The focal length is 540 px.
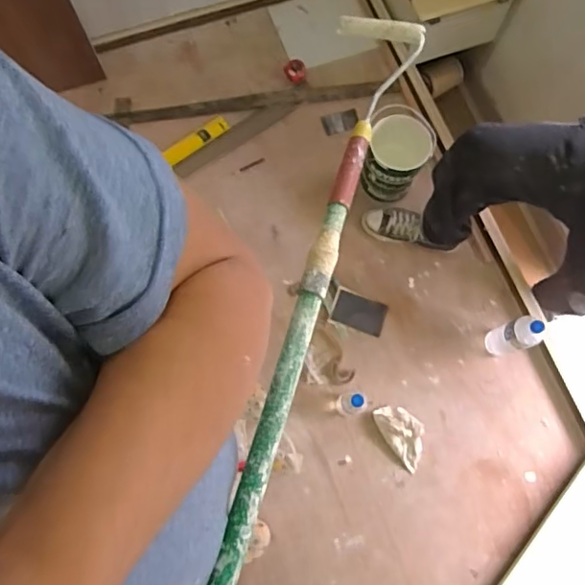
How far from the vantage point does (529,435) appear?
1463 mm

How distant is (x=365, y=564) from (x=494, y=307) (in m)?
0.792

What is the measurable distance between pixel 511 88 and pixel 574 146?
33.33 inches

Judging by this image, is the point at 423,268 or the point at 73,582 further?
the point at 423,268

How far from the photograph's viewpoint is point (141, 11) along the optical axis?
1.647 meters

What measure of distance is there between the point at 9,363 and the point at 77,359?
0.048 meters

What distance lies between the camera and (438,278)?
1.597 m

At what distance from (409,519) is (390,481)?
111 mm

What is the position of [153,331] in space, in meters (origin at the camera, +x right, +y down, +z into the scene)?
(-0.068, 0.019, 0.267)

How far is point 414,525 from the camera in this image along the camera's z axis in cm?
142.6

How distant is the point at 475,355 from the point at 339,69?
100.0 centimetres

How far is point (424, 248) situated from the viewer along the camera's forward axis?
160.5 centimetres

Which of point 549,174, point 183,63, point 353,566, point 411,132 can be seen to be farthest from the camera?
point 183,63

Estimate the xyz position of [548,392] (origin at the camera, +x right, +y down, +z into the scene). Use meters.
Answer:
(0.727, 0.284, 1.509)

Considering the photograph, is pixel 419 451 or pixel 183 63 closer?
pixel 419 451

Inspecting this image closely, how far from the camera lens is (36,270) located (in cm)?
23.0

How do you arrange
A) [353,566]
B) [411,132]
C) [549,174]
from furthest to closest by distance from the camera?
1. [411,132]
2. [353,566]
3. [549,174]

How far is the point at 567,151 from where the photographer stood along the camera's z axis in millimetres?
1068

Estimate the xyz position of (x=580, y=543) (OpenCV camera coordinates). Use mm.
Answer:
(737, 640, 1359)

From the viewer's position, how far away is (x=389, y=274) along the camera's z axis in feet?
5.245

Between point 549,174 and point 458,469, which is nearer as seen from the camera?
point 549,174

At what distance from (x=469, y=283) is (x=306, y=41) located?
0.945 meters

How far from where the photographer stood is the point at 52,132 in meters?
0.224
